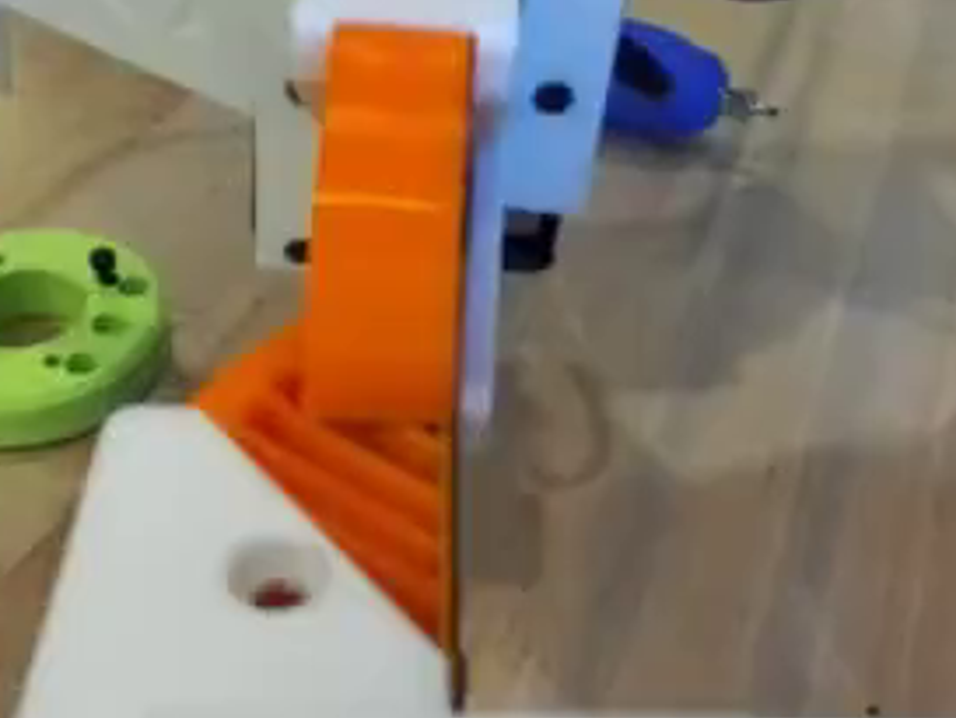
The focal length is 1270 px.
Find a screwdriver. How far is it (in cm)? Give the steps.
Location: (674, 96)
Opposite edges: (685, 136), (703, 47)
Size in pixels = sqrt((703 - 685)^2 + (136 - 47)^2) = 91 px
Physical size: about 3.7 cm
Depth = focal length * physical size / size in pixels = 1270 * 3.7 / 91 = 51.6 cm
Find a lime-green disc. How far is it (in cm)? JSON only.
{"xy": [19, 327], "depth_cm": 42.4}
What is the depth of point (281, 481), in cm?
15.3
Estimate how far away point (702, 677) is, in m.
0.333
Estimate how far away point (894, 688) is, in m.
0.333
